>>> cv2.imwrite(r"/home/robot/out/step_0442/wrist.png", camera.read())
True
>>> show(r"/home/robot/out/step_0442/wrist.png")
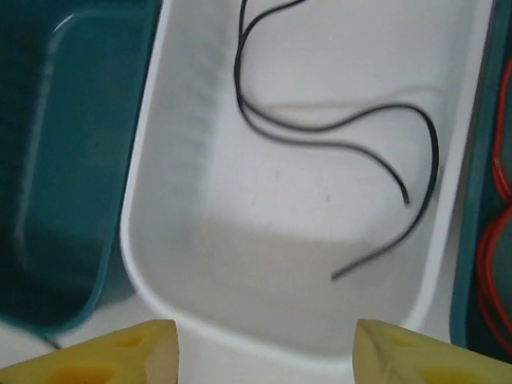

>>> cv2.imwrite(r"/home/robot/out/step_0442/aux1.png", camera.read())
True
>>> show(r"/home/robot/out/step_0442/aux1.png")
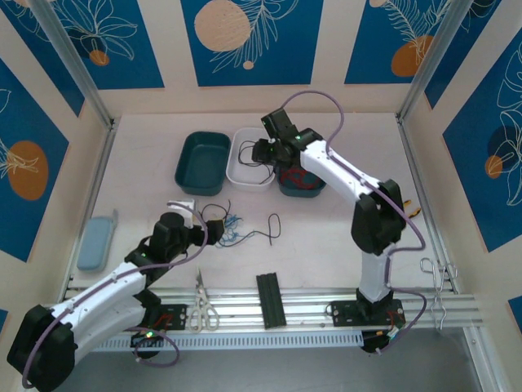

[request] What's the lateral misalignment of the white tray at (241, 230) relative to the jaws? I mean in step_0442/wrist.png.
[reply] Estimate: 1.5 cm left.
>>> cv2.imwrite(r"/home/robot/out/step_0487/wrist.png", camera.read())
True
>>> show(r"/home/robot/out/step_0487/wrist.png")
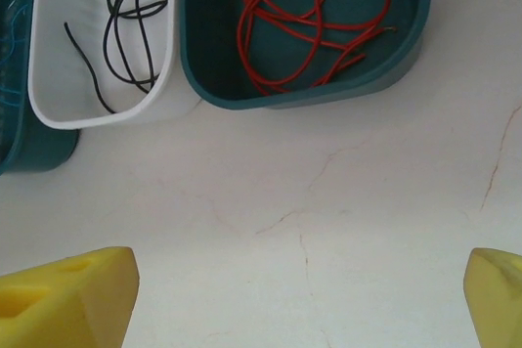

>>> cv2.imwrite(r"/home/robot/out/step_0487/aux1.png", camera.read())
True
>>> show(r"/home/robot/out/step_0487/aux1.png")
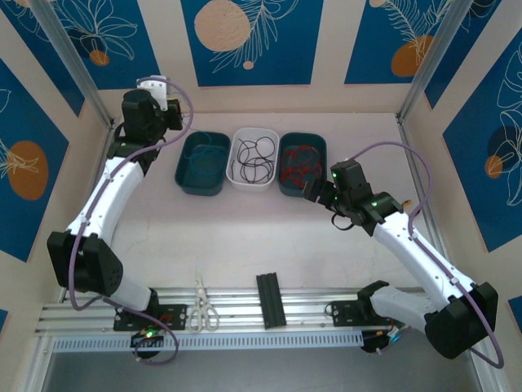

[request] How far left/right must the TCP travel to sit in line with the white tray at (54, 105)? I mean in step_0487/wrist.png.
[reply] Looks like 21.7 cm left.
